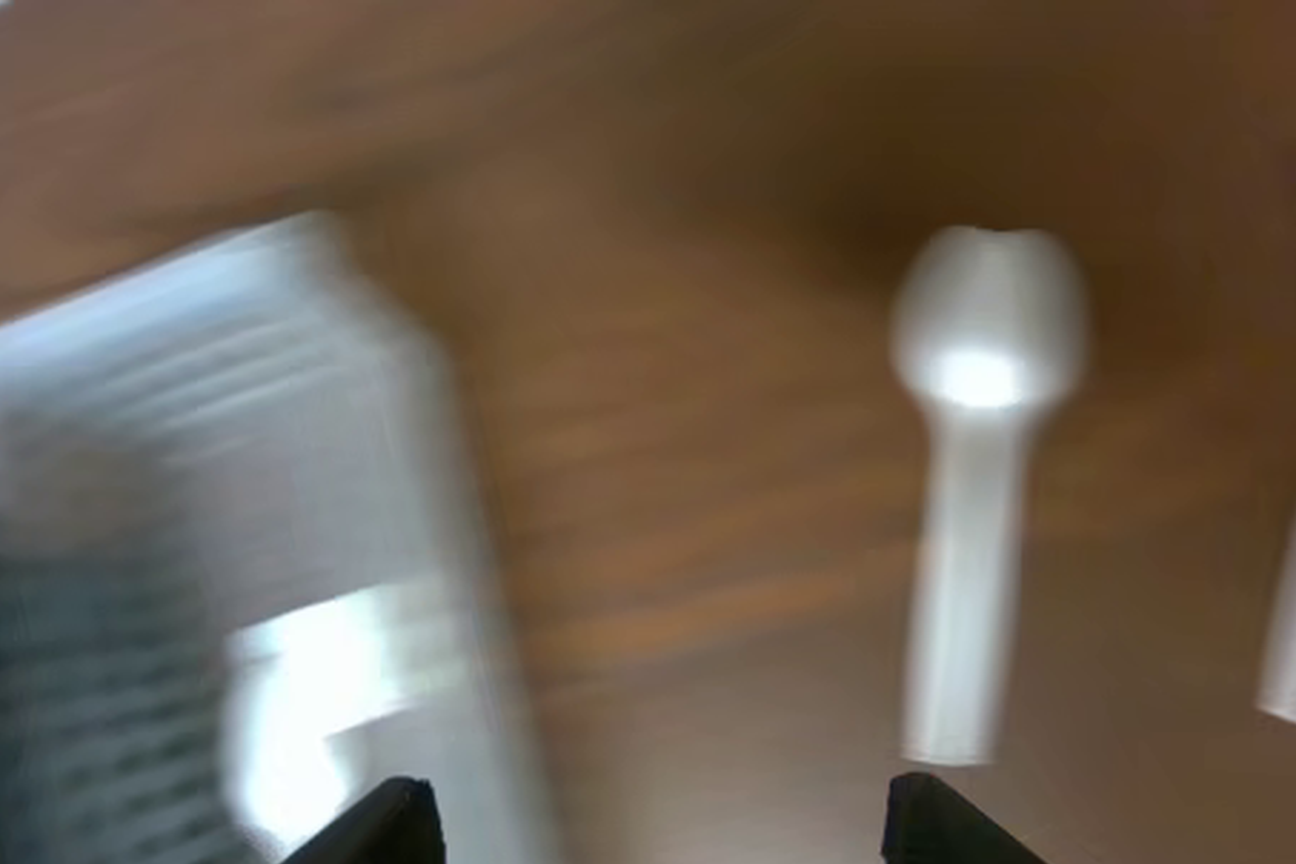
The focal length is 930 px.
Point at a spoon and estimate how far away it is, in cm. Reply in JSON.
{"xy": [988, 310], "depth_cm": 29.1}
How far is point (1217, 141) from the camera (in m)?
0.28
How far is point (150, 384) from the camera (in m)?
0.35
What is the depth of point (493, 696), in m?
0.32
